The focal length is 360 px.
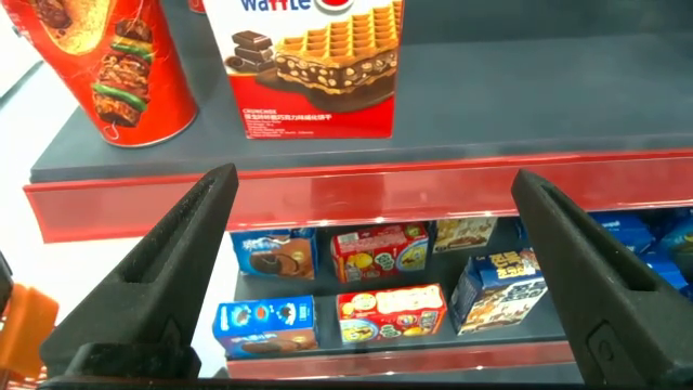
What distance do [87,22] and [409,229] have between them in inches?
17.37

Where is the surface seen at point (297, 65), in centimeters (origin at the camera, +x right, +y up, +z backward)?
(-2.5, 6.9, -18.3)

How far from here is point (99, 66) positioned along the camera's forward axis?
187 mm

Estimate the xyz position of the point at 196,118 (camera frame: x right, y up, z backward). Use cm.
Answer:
(-10.1, 5.5, -23.9)

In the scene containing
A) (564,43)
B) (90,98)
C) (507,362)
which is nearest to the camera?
(90,98)

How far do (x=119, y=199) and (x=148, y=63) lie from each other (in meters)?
0.082

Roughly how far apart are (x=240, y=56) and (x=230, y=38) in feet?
0.033

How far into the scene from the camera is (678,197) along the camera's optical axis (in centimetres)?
22.3

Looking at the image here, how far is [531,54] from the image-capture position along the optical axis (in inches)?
10.91

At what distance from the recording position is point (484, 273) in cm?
41.1

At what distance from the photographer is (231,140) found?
0.224 m

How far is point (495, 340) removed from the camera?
0.495 m

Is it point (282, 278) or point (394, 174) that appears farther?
point (282, 278)

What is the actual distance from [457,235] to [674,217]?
0.936 ft

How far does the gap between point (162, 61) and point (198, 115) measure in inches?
1.79

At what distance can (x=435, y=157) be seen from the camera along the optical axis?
21.4cm

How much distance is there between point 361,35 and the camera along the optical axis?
170 millimetres

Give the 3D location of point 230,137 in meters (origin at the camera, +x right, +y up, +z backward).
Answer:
(-0.074, 0.040, -0.226)

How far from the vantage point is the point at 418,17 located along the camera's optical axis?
0.316m

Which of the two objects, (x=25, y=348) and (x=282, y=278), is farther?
(x=282, y=278)

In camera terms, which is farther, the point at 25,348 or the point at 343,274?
the point at 343,274

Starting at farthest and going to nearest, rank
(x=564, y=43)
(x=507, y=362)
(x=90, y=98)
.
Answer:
(x=507, y=362) > (x=564, y=43) > (x=90, y=98)

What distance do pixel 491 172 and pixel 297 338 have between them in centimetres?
35.5
